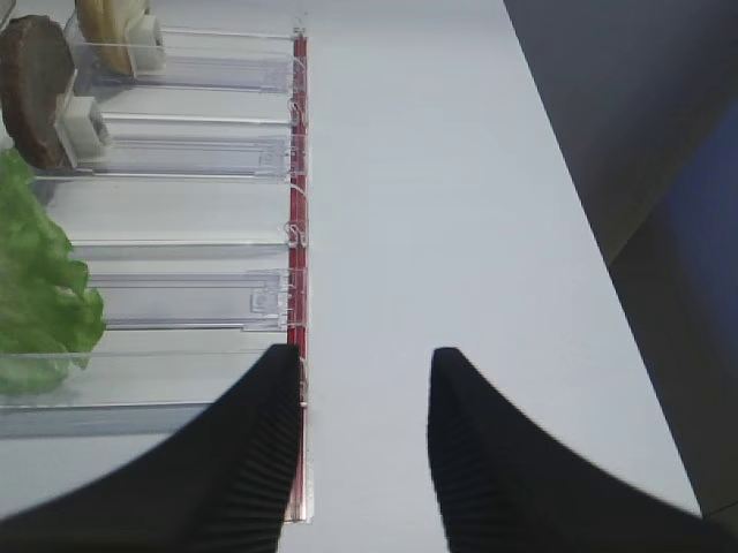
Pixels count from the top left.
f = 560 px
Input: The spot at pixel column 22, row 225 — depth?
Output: around 0.243 m
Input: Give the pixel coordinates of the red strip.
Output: column 296, row 173
